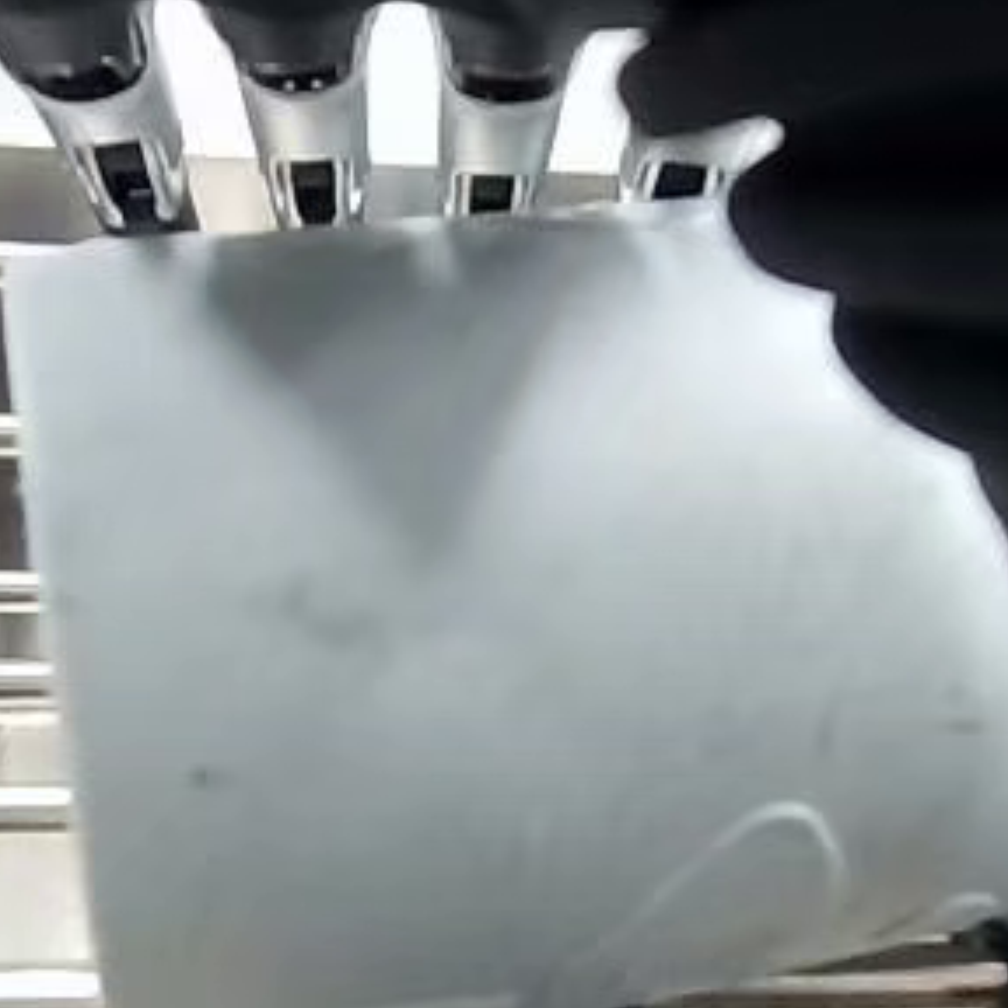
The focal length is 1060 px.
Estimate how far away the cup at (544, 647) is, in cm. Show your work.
Actual size ~ 8.1 cm
Edges: (459, 222), (616, 1005)
Size in pixels = sqrt((616 - 459)**2 + (1005 - 222)**2) = 799 px
Distance = focal length * actual size / size in pixels = 1060 * 8.1 / 799 = 10.7 cm
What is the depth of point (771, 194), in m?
0.064
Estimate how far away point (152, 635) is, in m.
0.106
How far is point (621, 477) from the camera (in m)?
0.109
